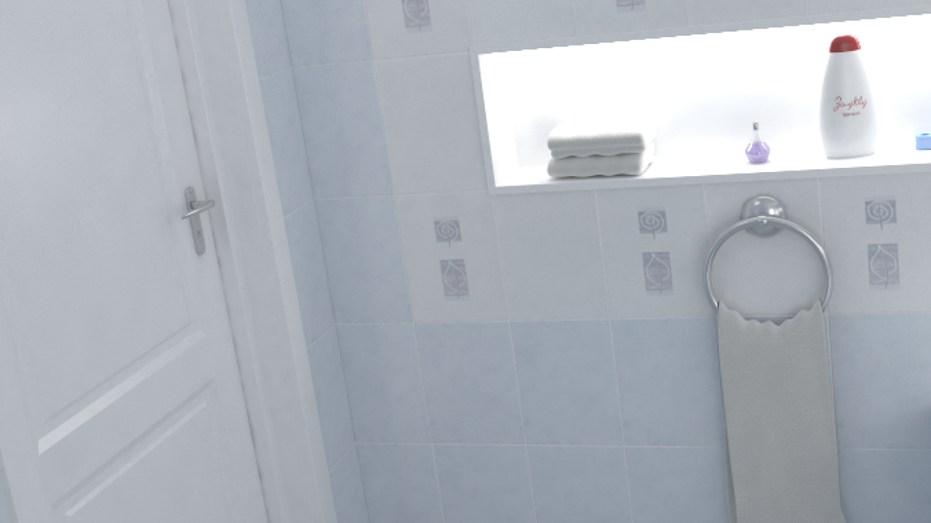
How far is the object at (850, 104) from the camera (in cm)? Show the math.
Endpoints: (847, 34), (847, 158)
True size ≈ 27.6 cm
Size in pixels = 158 − 34 = 124 px
Focal length ≈ 1220 px
Depth = focal length × true size ÷ size in pixels = 1220 × 27.6 ÷ 124 = 271.5 cm
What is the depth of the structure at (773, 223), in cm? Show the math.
Endpoints: (703, 267), (831, 268)
True size ≈ 28.7 cm
Size in pixels = √((831 − 703)² + (268 − 267)²) = 128 px
Depth = focal length × true size ÷ size in pixels = 1220 × 28.7 ÷ 128 = 273.5 cm
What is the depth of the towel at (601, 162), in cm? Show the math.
Endpoints: (547, 173), (653, 156)
True size ≈ 25.5 cm
Size in pixels = √((653 − 547)² + (173 − 156)²) = 107 px
Depth = focal length × true size ÷ size in pixels = 1220 × 25.5 ÷ 107 = 290.7 cm
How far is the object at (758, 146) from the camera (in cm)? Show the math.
Endpoints: (758, 122), (748, 161)
True size ≈ 9.2 cm
Size in pixels = √((758 − 748)² + (161 − 122)²) = 40 px
Depth = focal length × true size ÷ size in pixels = 1220 × 9.2 ÷ 40 = 280.6 cm
